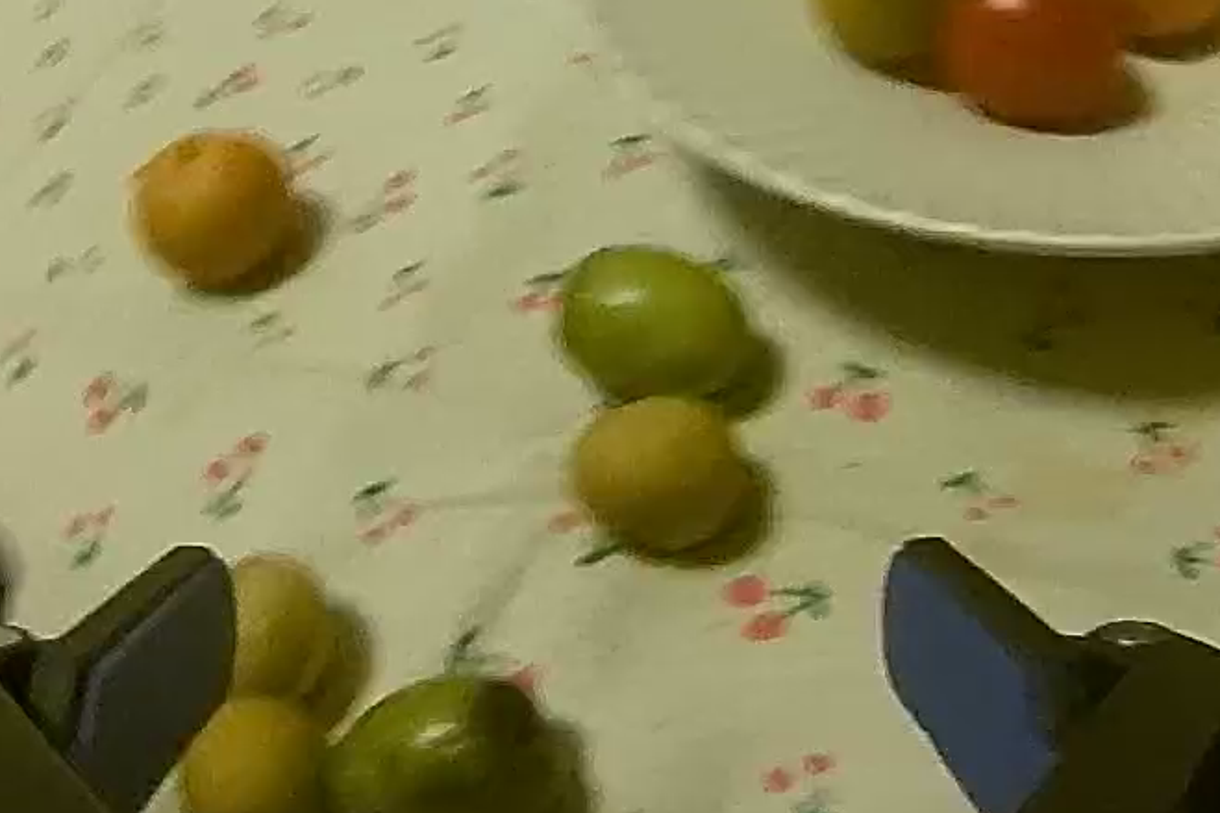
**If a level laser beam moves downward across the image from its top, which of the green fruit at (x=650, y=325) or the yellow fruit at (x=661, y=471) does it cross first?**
the green fruit

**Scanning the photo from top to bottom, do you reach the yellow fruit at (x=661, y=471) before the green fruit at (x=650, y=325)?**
no

